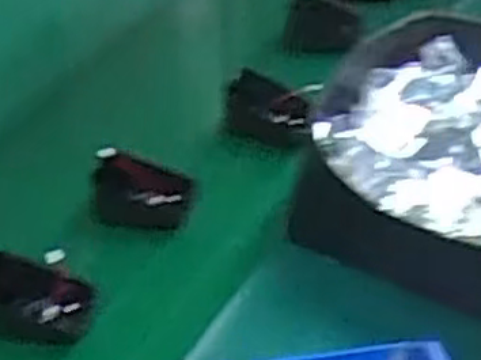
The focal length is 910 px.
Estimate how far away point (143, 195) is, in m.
0.600
